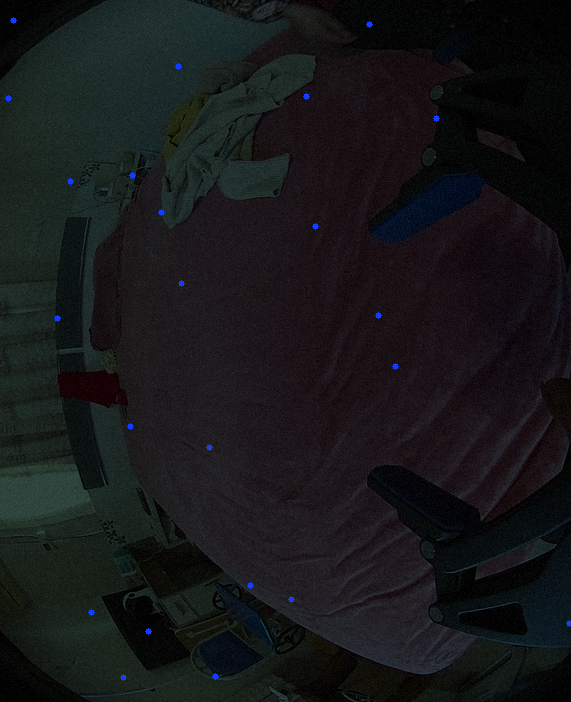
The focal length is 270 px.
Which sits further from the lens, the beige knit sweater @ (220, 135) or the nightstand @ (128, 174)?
the nightstand
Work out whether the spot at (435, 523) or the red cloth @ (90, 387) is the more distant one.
the red cloth @ (90, 387)
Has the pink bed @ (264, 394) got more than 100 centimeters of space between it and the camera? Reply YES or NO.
NO
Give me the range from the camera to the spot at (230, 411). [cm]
50.1 centimeters
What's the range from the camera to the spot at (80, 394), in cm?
125.6 centimeters
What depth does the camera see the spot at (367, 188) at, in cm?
27.8 centimeters
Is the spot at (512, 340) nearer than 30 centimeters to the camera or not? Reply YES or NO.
YES
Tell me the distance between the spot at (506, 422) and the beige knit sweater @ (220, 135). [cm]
66.7 centimeters
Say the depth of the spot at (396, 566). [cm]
27.9 centimeters
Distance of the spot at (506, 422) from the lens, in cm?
19.9 centimeters
